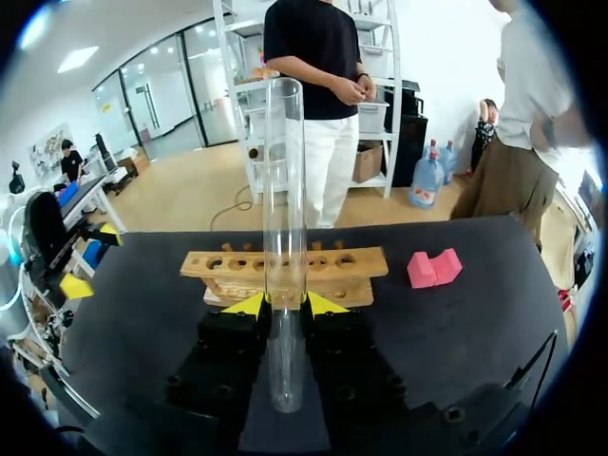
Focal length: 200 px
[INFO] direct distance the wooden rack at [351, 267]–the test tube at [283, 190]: 14cm.
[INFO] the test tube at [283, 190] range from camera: 9cm.
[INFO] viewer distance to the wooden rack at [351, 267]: 20cm.
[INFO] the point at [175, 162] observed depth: 285cm.
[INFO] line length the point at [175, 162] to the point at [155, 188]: 77cm.
